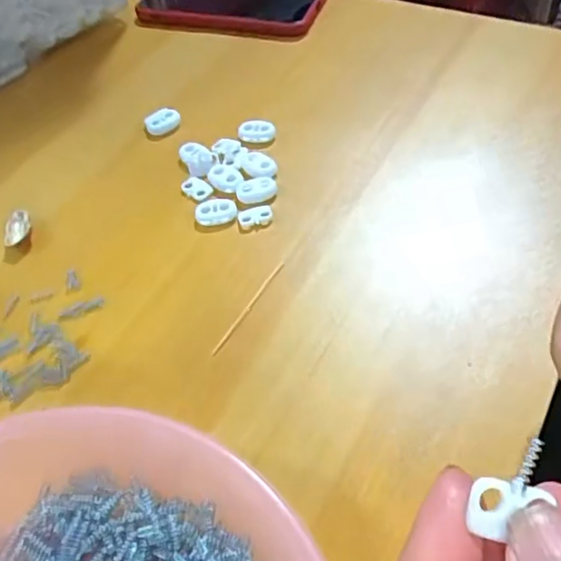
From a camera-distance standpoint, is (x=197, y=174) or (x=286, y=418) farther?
(x=197, y=174)

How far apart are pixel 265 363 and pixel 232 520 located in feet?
0.263

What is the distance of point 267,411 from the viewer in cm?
24.7

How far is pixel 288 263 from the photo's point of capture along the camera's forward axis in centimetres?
29.5

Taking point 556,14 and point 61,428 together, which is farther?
point 556,14

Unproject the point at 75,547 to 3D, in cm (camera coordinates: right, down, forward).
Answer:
(-7.4, 9.7, 21.1)

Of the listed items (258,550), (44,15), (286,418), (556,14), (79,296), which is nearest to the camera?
(258,550)

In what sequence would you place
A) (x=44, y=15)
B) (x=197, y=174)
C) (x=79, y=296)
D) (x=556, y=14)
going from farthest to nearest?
(x=556, y=14)
(x=44, y=15)
(x=197, y=174)
(x=79, y=296)

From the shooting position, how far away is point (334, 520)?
0.695 ft

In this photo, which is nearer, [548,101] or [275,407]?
[275,407]

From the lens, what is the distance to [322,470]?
226mm

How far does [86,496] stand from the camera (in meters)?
0.216

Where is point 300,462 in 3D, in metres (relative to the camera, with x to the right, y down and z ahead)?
(0.008, 0.072, 0.229)

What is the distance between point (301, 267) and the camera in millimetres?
293

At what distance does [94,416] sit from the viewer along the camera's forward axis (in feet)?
0.699

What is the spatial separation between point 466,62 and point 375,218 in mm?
150

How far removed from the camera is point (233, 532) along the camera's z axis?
19.5 centimetres

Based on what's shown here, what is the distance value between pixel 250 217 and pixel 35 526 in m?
0.173

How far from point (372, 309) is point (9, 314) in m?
0.180

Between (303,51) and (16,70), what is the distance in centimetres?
21.5

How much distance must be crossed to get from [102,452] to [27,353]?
0.085 meters

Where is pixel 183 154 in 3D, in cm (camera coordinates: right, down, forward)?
(-5.7, -7.4, 34.3)

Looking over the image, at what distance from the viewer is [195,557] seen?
0.647 ft
